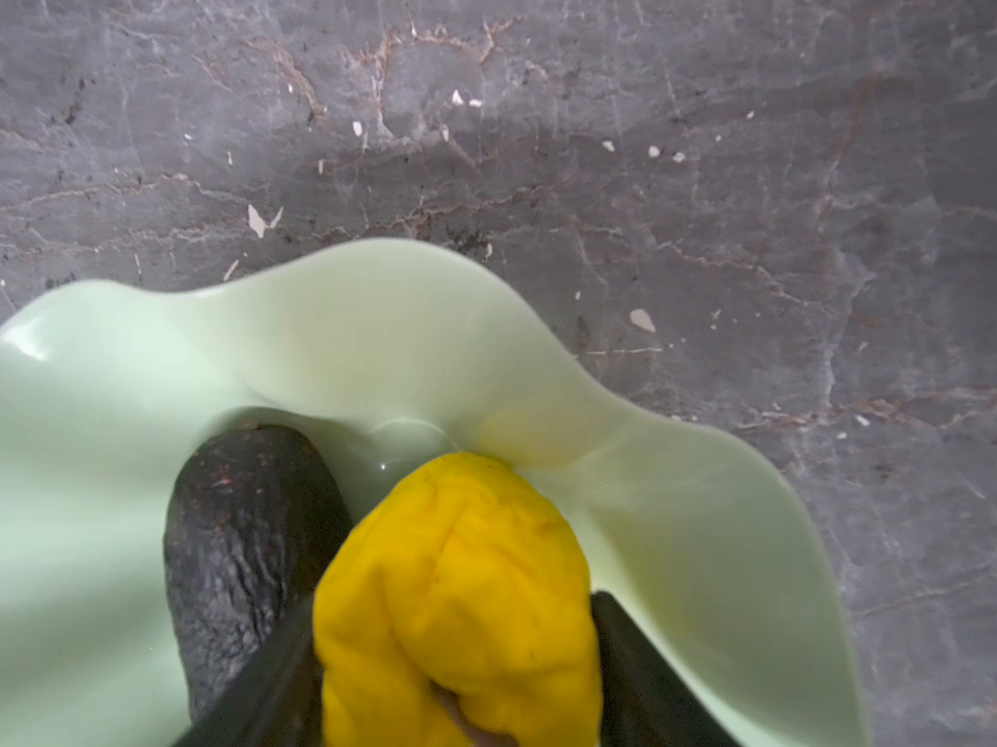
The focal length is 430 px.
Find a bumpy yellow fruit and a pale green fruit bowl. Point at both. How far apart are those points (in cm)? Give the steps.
Bumpy yellow fruit: pixel (454, 586), depth ≈ 7.1 cm
Pale green fruit bowl: pixel (92, 382), depth ≈ 9.3 cm
Offset across the image ≈ 8.5 cm
Depth offset = 9.3 - 7.1 = 2.2 cm
Distance = √(offset across the image² + depth offset²) = √(8.5² + 2.2²) = 8.8 cm
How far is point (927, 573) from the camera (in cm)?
14.0
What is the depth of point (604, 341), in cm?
13.7
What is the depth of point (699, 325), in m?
0.14
